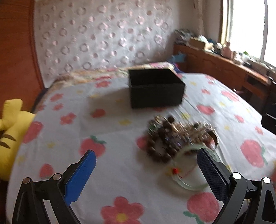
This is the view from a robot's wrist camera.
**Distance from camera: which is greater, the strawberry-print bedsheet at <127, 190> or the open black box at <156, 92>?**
The more distant is the open black box.

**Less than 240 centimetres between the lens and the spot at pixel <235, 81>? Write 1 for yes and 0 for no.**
1

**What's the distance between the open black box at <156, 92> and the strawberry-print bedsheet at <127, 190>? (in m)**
Around 0.201 metres, point to point.

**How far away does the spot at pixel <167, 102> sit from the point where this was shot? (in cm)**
Depth: 29.0 centimetres.

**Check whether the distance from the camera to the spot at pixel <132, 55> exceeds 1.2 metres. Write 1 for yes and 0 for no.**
1

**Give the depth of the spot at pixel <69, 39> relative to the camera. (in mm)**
Somewhere near 1530 millimetres.

